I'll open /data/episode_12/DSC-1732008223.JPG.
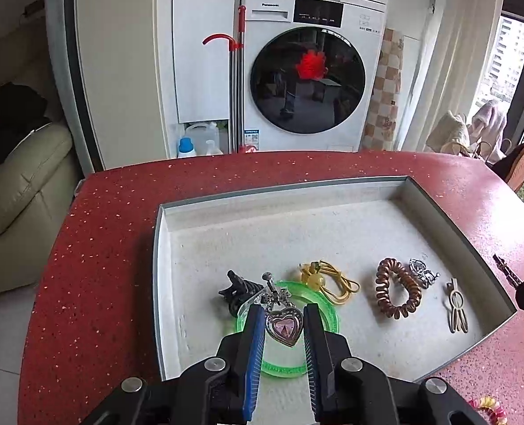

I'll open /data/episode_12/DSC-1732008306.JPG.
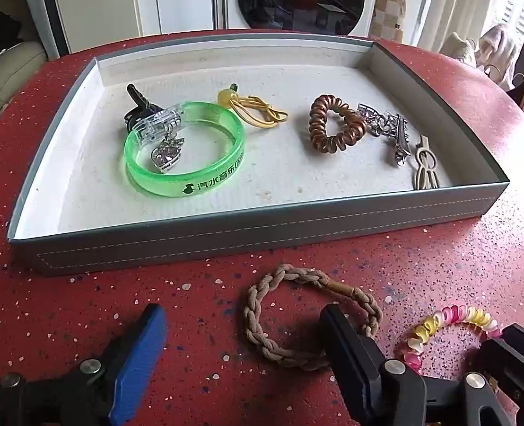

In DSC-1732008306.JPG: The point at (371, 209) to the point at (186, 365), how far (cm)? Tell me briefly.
Around 10.8 centimetres.
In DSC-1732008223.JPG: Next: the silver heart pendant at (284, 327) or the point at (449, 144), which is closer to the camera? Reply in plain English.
The silver heart pendant at (284, 327), by the look of it.
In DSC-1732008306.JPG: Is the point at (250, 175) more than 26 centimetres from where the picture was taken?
no
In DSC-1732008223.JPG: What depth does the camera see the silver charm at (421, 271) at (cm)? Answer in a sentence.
The depth is 22.6 centimetres.
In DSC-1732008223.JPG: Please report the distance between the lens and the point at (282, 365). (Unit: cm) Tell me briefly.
Around 17.0 centimetres.
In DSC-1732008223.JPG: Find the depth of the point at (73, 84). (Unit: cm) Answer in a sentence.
It's roughly 66.5 centimetres from the lens.
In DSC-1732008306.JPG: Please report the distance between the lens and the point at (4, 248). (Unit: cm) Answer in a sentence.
The point at (4, 248) sits about 13.3 centimetres away.
